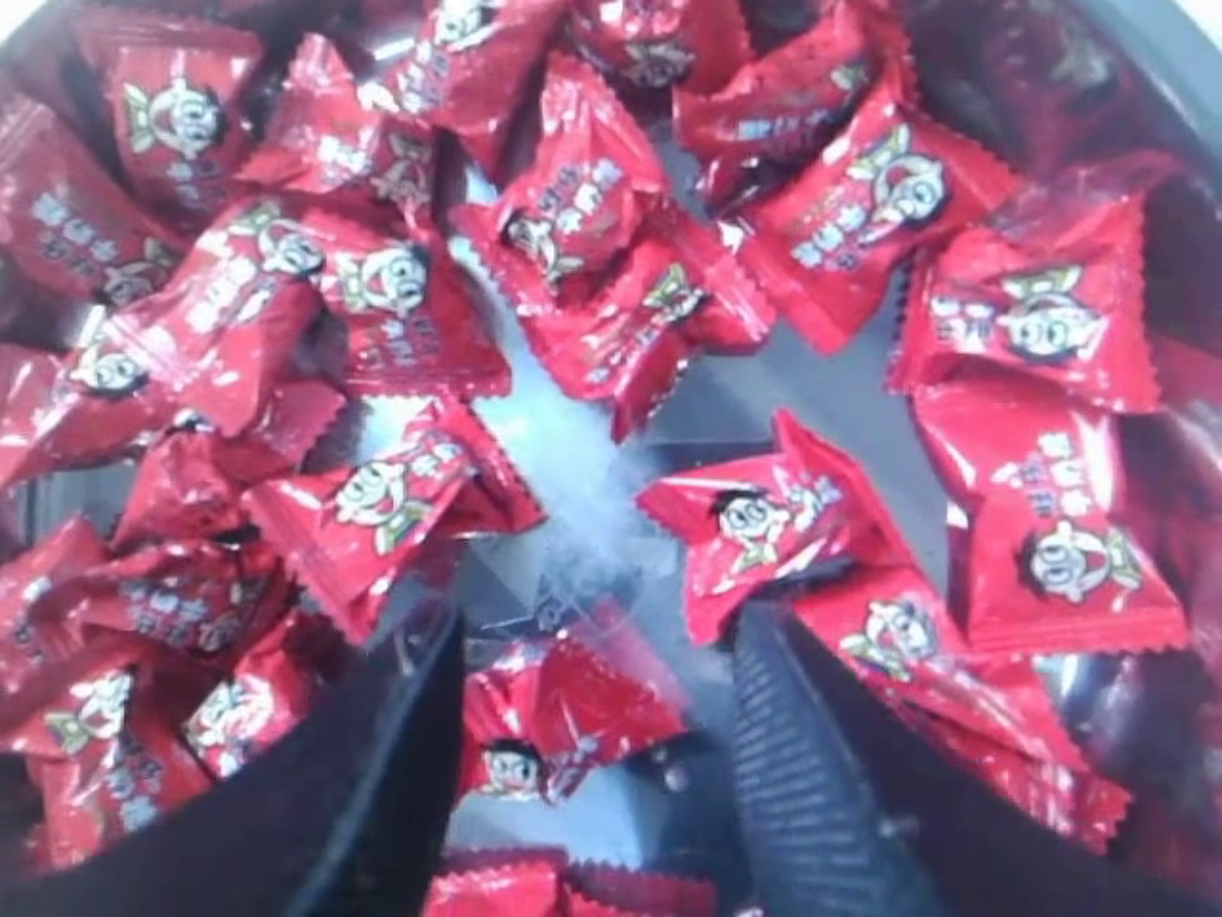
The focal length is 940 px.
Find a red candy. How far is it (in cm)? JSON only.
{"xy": [757, 520], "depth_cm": 14.6}
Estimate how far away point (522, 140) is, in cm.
16.4
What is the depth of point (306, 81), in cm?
15.7
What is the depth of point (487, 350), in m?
0.164
